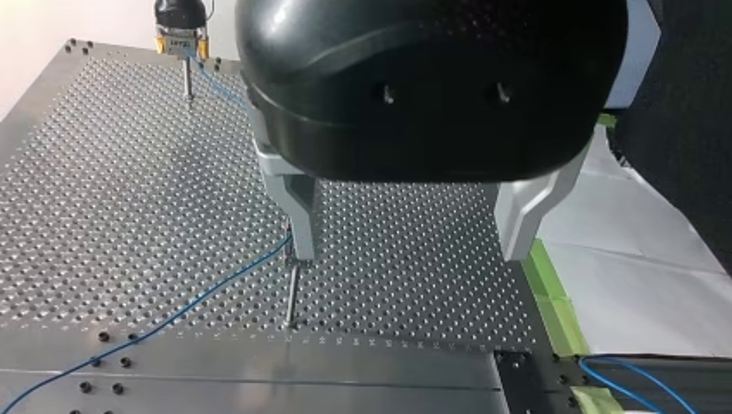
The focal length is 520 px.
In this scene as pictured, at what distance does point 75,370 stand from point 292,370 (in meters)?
0.220

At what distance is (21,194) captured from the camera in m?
0.701

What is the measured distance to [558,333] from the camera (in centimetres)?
68.8

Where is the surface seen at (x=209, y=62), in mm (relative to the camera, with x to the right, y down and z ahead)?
(-321, -318, 1041)

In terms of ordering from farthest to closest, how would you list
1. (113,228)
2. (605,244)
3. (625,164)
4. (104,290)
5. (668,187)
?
(625,164) > (668,187) > (605,244) > (113,228) > (104,290)

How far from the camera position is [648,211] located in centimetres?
94.0

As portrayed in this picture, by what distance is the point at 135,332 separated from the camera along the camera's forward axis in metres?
0.583

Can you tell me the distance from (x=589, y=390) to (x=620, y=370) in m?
0.065

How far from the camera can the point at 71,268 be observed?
0.630 meters

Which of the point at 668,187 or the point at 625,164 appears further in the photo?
the point at 625,164

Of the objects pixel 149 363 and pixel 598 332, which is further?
pixel 598 332

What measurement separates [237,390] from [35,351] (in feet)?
0.697

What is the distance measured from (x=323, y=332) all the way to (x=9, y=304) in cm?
34.7

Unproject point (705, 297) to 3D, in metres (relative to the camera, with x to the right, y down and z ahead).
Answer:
(0.504, 0.112, 0.796)

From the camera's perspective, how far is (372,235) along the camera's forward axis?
30.00 inches

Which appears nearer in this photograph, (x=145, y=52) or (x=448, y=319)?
(x=448, y=319)

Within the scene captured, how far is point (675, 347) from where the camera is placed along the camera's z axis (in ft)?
2.329

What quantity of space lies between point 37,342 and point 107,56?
25.24 inches

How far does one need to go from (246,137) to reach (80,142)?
0.809 feet

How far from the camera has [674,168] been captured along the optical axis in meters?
0.984

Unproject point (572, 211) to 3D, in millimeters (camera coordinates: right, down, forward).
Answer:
(342, -21, 898)

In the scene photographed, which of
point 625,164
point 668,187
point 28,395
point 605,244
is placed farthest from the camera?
point 625,164

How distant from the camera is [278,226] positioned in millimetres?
742
